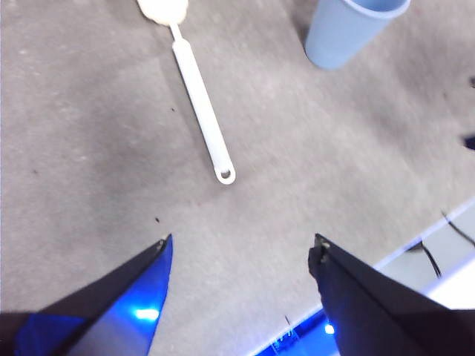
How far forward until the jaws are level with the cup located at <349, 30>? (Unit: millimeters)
246 mm more.

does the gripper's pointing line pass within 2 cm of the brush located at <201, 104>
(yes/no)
no

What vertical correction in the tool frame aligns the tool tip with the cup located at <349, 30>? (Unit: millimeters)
You'd move 91 mm up.

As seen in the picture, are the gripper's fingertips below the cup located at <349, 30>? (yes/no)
Yes.

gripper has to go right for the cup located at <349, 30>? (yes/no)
yes

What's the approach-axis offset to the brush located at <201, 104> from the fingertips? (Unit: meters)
0.261 m.

